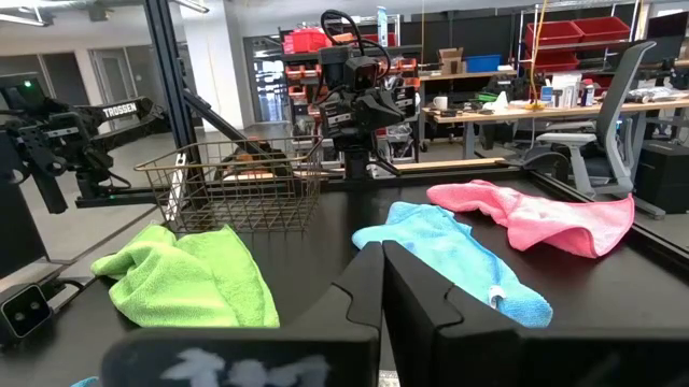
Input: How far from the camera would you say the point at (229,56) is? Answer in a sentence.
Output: From the lens, the point at (229,56) is about 4.78 m away.
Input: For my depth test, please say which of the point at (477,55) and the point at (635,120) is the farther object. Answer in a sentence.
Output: Of the pair the point at (477,55) and the point at (635,120), the one farther out is the point at (477,55).
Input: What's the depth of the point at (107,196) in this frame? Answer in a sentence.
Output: From the viewpoint of this photo, the point at (107,196) is 0.78 m away.
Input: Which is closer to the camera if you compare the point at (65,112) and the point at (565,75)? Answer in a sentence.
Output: Comparing the point at (65,112) with the point at (565,75), the nearer to the camera is the point at (65,112).
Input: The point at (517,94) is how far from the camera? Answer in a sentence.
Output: The distance from the camera to the point at (517,94) is 2.63 m.
